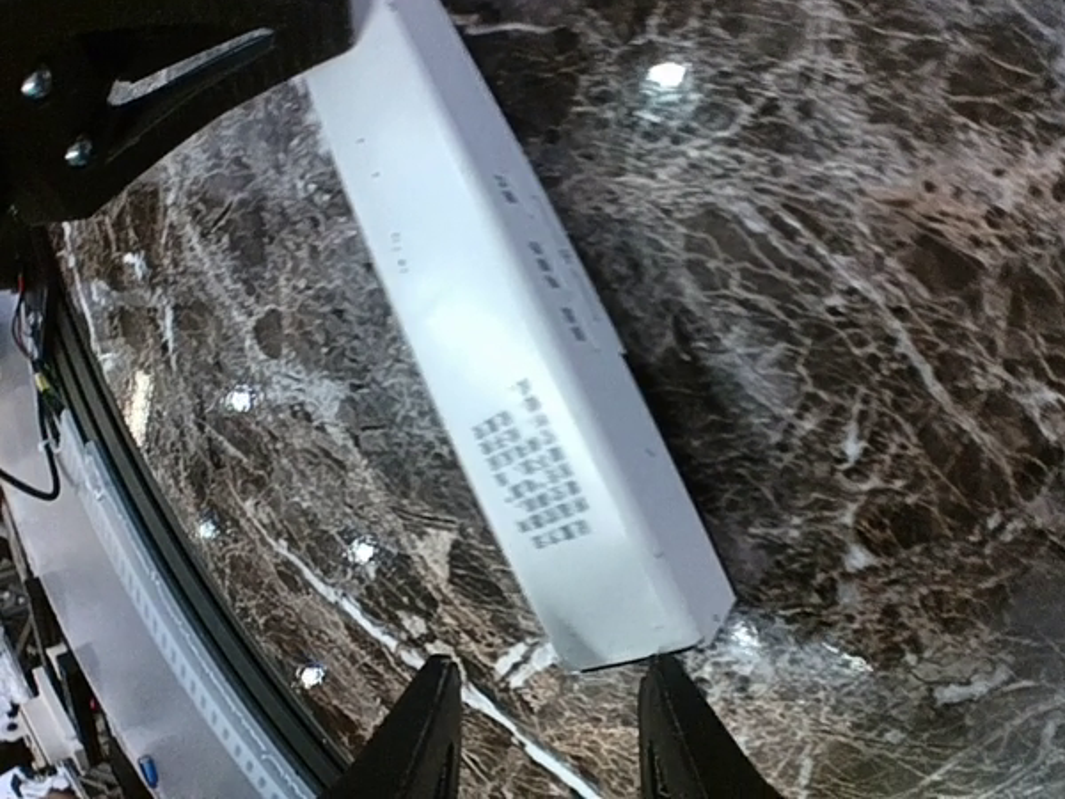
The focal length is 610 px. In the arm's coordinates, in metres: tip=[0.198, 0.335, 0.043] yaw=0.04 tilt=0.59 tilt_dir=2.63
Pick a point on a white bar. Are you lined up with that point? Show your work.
White bar: at (565, 462)
Where the gripper would land: (570, 665)
Error right in the picture ≈ 0.000 m
Error up in the picture ≈ 0.038 m
Picture right, in the arm's axes = (cos(yaw), sin(yaw)) = (cos(0.04), sin(0.04)) = (0.999, 0.040)
Picture up, in the arm's axes = (-sin(yaw), cos(yaw)) = (-0.040, 0.999)
Move = error right × picture right + error up × picture up = 0.000 × (0.999, 0.040) + 0.038 × (-0.040, 0.999) = (-0.002, 0.038) m
Goal = tip + move = (0.198, 0.335) + (-0.002, 0.038) = (0.196, 0.373) m
Length of the move = √((-0.002)² + 0.038²) = 0.038 m
Lined up (within 0.02 m)? 0.038 ≥ 0.02, so no
